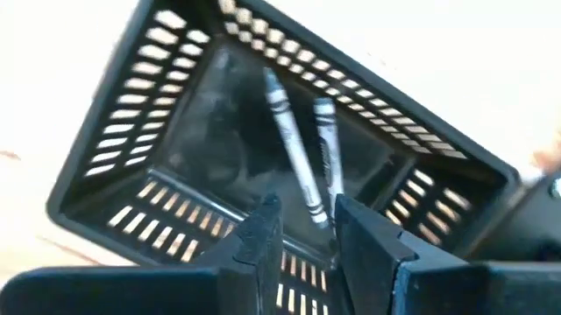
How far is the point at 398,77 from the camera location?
153mm

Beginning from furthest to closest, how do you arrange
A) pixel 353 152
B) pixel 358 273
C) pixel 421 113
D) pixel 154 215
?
pixel 353 152 > pixel 154 215 > pixel 421 113 > pixel 358 273

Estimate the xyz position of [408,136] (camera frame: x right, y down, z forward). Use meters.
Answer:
(0.058, -0.010, 0.134)

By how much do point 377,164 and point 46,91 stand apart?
0.184 meters

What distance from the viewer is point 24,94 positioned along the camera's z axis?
0.493 feet

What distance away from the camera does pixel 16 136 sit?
0.510 feet

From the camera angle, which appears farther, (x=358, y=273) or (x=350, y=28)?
(x=350, y=28)

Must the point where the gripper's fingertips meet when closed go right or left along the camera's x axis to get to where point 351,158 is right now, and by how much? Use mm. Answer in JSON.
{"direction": "right", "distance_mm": 26}

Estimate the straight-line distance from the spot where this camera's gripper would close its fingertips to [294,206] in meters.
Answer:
0.058

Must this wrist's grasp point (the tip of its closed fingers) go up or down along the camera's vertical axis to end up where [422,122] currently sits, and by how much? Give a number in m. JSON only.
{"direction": "up", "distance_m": 0.032}

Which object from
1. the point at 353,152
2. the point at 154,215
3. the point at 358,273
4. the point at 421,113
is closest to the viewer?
the point at 358,273

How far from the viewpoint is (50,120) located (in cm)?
15.4

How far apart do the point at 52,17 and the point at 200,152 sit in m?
0.099

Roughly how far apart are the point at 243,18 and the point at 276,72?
4.1 cm

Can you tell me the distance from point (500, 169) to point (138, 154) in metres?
0.160

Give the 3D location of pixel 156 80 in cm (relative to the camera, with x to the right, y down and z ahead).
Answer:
(-5.5, -3.3, 12.1)

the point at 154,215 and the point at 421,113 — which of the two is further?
the point at 154,215

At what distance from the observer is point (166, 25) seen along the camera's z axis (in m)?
0.108

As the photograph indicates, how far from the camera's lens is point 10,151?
0.158 metres

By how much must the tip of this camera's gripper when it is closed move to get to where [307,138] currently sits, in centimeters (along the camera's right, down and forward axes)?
(0.1, -2.9, 4.6)

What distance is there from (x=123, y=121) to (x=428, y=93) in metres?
0.151

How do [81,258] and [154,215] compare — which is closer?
[154,215]

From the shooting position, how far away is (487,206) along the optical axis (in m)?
0.117

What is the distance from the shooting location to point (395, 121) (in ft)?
0.410

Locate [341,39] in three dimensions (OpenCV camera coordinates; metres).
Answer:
(0.029, -0.061, 0.147)

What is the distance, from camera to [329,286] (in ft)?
0.530

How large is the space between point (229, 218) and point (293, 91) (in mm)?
79
